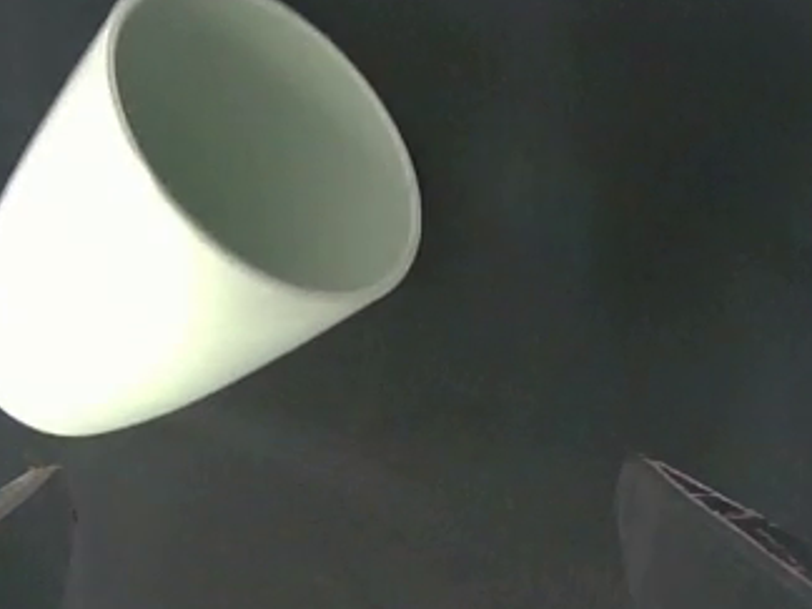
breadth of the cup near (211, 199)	7.4 centimeters
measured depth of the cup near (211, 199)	25.2 centimeters
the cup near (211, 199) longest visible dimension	11.2 centimeters
